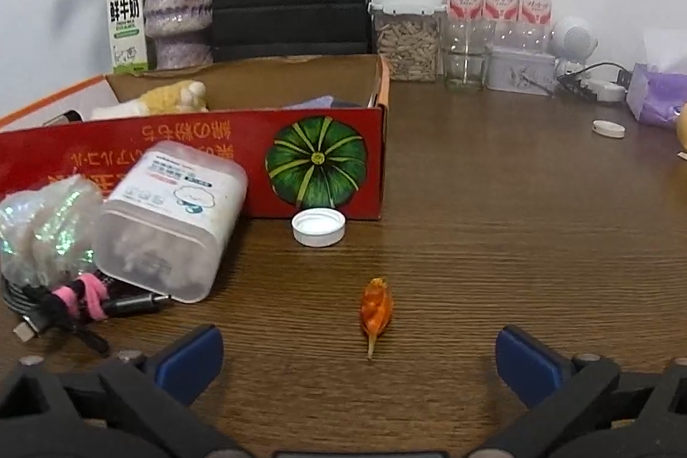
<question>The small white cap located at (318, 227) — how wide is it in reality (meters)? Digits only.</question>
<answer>0.029</answer>
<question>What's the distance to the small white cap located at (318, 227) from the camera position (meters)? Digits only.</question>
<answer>0.252</answer>
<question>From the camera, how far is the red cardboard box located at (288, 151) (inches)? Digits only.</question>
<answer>10.0</answer>
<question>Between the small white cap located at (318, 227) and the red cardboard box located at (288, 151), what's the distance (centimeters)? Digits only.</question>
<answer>4.7</answer>
